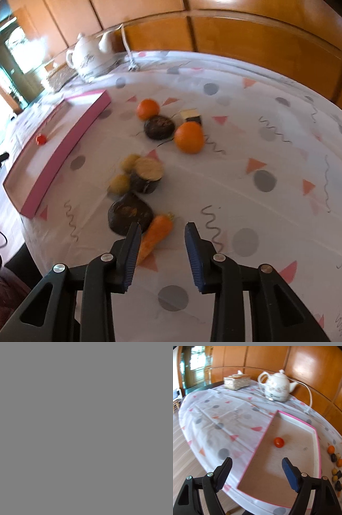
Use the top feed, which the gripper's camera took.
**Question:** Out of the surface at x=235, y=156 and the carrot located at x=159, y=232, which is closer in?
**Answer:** The carrot located at x=159, y=232, it seems.

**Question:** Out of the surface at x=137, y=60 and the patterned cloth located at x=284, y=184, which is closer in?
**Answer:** The patterned cloth located at x=284, y=184, it seems.

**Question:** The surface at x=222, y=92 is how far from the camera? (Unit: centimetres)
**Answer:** 27 cm or so.

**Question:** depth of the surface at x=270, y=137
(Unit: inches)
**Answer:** About 8 in.

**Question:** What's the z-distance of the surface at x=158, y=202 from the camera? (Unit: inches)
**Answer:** It's 7 in away.

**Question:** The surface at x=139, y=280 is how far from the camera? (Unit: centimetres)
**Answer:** Approximately 14 cm.

